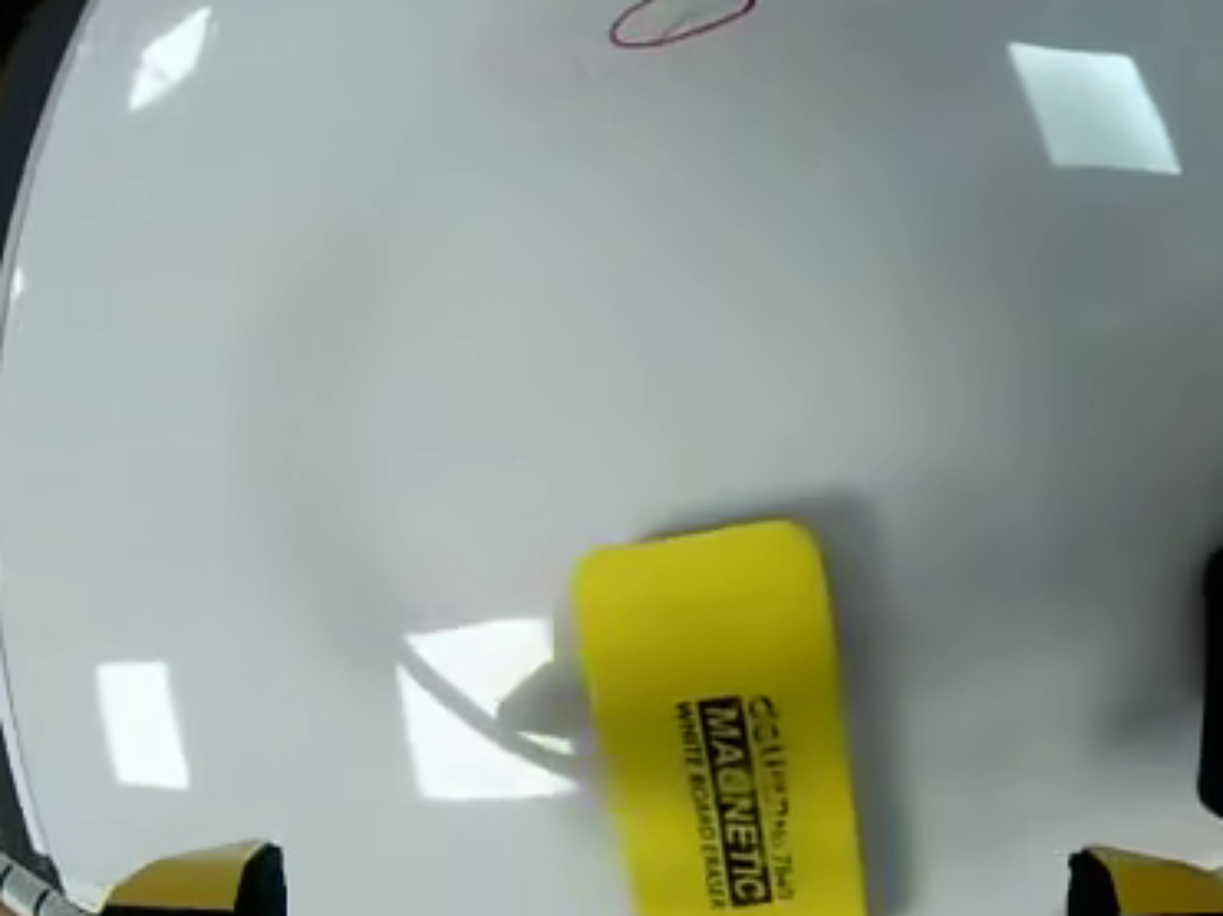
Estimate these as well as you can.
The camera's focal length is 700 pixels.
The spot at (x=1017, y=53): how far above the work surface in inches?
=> About 0.0 inches.
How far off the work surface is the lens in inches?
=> About 6.2 inches.
